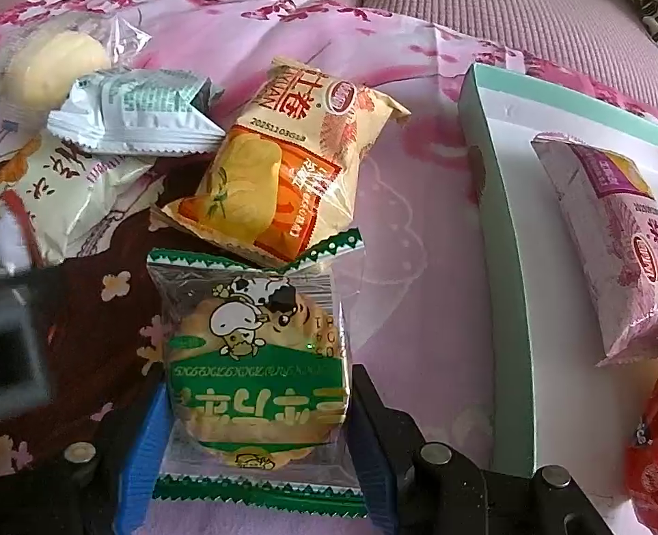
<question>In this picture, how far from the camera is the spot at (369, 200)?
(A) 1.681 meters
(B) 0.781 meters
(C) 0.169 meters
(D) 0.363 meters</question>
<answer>C</answer>
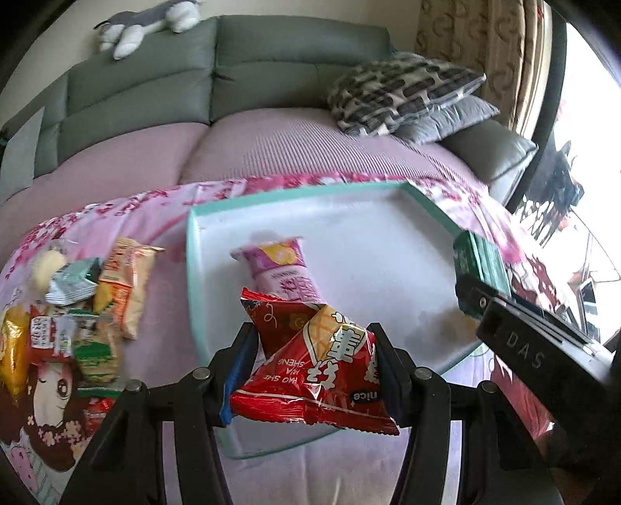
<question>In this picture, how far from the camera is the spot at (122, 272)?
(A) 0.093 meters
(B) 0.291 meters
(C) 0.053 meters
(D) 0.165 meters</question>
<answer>D</answer>
